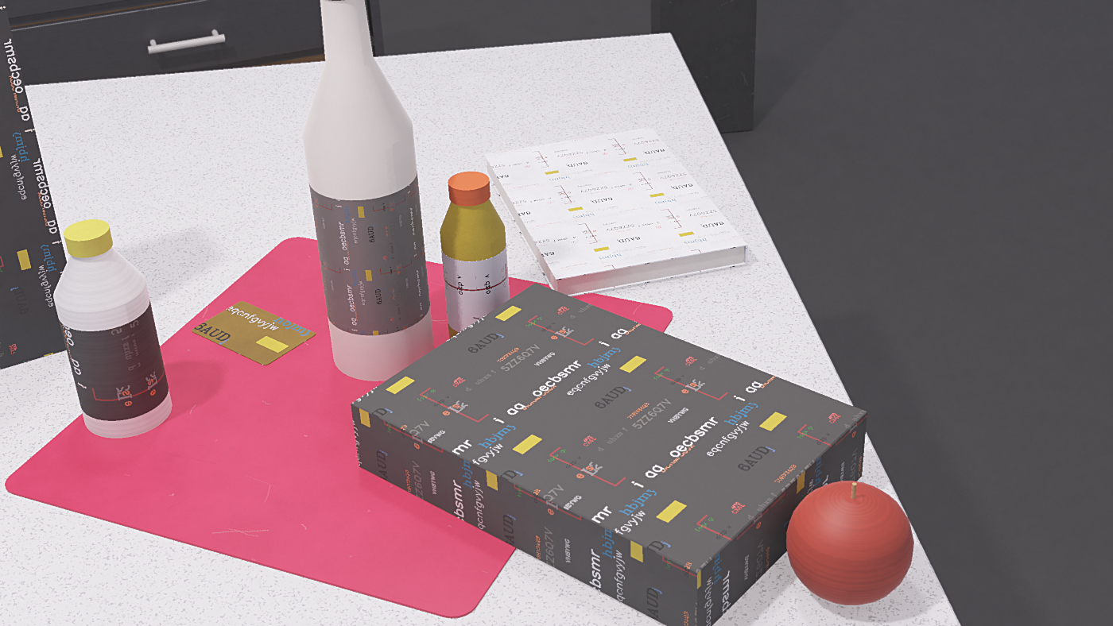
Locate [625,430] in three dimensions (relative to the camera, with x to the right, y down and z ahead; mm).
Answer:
(44, 75, 973)

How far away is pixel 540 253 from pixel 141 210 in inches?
15.03

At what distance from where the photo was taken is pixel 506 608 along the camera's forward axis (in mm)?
919

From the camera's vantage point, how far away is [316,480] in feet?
3.38

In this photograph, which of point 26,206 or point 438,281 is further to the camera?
point 438,281

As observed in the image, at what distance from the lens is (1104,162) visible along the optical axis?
9.223ft

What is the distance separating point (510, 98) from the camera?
1550 mm

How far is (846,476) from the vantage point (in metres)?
0.99

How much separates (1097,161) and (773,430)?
206.6cm

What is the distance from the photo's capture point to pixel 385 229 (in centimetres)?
106.3

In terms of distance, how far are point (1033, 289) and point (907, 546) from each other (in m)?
1.67

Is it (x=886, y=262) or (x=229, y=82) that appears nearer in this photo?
(x=229, y=82)

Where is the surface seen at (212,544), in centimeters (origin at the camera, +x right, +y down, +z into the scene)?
(-21.9, 14.8, 97.7)

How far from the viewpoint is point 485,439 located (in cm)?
97.0

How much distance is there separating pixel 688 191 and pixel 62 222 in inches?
21.80

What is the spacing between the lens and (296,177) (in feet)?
4.65

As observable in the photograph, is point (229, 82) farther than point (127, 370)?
Yes
